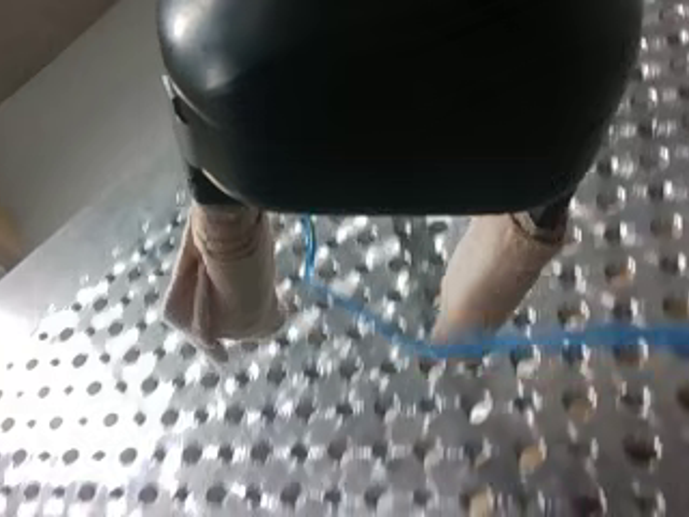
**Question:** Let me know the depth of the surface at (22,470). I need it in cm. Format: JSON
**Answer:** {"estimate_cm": 25.3}

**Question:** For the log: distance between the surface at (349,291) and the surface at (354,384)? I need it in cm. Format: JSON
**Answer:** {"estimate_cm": 3.7}

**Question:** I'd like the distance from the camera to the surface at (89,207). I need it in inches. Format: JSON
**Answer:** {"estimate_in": 13.4}

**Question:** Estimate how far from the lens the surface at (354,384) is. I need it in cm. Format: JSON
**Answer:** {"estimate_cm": 21.4}

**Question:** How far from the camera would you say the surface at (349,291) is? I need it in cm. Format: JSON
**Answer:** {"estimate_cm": 23.7}

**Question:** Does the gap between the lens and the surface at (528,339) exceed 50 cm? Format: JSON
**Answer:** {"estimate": false}

